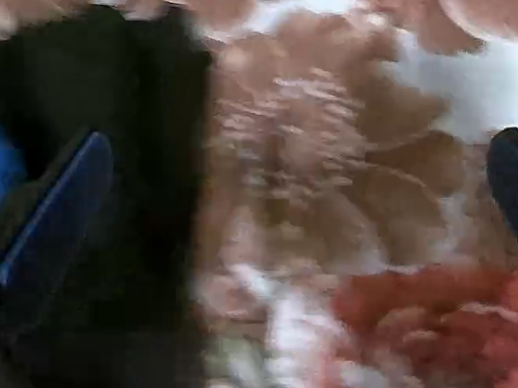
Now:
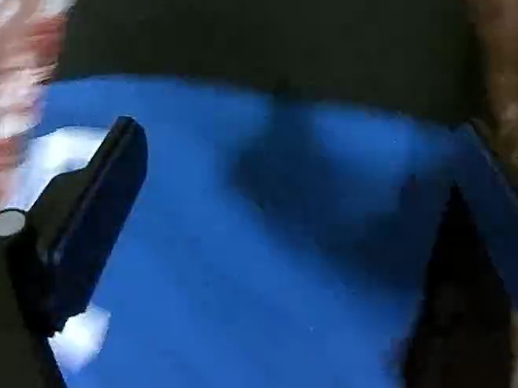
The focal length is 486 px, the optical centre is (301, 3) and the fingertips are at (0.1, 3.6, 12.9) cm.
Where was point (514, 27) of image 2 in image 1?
[256, 58]
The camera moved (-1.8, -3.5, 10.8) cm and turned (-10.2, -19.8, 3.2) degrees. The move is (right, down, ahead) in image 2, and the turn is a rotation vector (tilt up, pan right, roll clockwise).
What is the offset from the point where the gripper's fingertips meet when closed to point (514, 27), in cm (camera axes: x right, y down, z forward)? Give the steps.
Match in image 1: (256, 58)
Lens distortion: too large to triangulate
Depth by eye ≈ 22.0 cm
Right of the camera ≈ 10.3 cm
Down from the camera ≈ 1.2 cm
From the fingertips = (right, down, depth) - fingertips = (10.3, 1.2, 22.0) - (0.1, 3.6, 12.9) = (10.2, -2.4, 9.1) cm
Between the fingers? no
